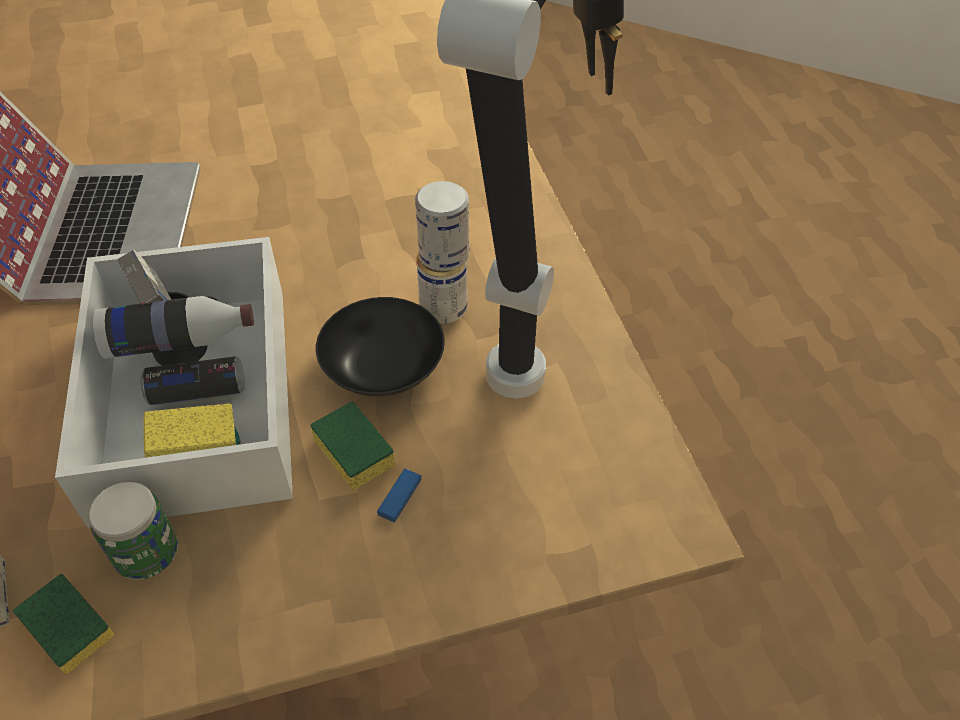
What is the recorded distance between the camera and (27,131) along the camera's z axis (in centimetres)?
154.3

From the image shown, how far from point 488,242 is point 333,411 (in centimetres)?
43.5

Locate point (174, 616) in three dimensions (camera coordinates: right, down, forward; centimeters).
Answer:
(-36.6, 30.7, 109.5)

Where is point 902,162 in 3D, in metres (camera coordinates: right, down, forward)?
(1.308, -0.612, 2.832)

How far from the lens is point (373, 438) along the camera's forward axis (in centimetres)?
121.8

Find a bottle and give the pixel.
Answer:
(165, 325)

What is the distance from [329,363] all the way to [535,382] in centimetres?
29.7

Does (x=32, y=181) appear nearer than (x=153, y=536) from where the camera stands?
No

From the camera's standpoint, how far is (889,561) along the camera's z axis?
6.410 feet

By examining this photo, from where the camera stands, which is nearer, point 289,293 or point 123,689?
point 123,689

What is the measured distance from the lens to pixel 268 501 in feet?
3.92

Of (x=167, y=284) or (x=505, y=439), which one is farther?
(x=167, y=284)

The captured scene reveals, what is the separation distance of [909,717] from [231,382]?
1414mm

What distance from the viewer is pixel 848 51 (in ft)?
10.09

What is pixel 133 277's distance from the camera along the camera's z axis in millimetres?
1243

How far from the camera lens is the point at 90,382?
122.6 cm

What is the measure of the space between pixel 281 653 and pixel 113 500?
267 mm

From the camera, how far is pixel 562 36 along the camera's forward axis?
10.820 feet

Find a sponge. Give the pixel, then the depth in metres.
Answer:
(63,623), 1.060 metres
